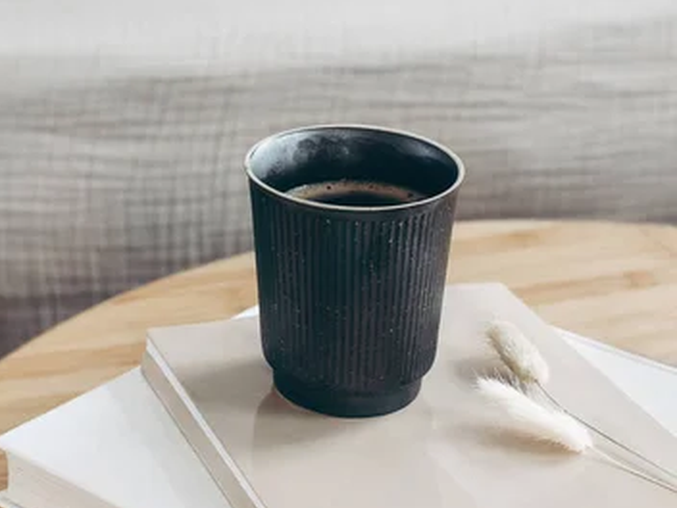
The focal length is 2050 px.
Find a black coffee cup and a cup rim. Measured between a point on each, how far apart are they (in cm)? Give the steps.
Black coffee cup: pixel (351, 264), depth ≈ 73.6 cm
Cup rim: pixel (349, 206), depth ≈ 74.4 cm
Difference in the image plane ≈ 2.0 cm
Depth difference = 74.4 - 73.6 = 0.8 cm
Distance = √(difference in the image plane² + depth difference²) = √(2.0² + 0.8²) = 2.2 cm
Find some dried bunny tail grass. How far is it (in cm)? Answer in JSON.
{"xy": [535, 416], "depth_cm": 73.0}
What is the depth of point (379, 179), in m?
0.788
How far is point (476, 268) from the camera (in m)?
0.937
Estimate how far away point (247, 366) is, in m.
0.779
